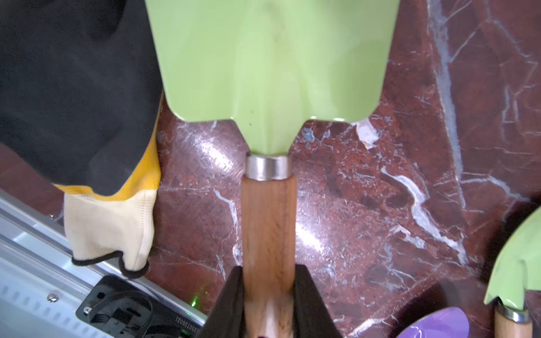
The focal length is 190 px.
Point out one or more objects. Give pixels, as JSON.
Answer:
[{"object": "light green shovel", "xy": [269, 58]}]

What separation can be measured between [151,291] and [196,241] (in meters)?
0.08

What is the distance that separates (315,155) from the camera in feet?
0.46

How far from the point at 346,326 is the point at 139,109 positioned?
0.27 m

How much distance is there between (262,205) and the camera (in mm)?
67

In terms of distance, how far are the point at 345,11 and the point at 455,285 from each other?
245 mm

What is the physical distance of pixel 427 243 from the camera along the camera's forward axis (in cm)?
16.3

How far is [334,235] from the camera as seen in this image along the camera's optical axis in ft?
0.54

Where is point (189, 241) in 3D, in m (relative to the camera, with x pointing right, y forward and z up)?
(-0.072, 0.172, -0.062)

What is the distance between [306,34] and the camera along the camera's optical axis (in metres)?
0.06

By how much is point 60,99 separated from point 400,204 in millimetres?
229

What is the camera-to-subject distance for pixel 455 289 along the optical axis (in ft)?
0.59

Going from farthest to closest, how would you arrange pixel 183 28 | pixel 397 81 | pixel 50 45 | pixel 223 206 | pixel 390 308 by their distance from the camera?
pixel 390 308 > pixel 223 206 > pixel 397 81 > pixel 50 45 > pixel 183 28

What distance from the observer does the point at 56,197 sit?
16.0 centimetres

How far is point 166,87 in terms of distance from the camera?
0.211 ft

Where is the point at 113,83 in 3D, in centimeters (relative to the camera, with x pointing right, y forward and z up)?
(-7.9, 9.6, 4.0)

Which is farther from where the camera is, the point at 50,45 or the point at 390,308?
the point at 390,308

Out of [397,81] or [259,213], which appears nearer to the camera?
[259,213]
